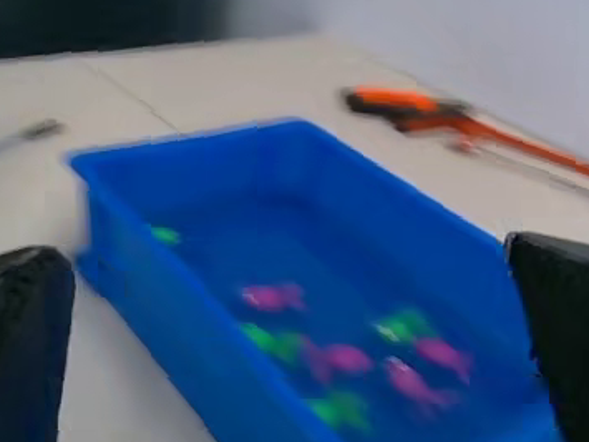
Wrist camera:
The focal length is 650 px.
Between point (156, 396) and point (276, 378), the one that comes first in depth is point (276, 378).
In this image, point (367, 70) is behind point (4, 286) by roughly 81.0 cm.
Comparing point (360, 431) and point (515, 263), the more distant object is point (360, 431).
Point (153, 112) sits 66.4 cm from the camera.
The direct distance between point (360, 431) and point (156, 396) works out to 10.3 cm.
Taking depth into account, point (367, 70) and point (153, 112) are 33.8 cm apart.
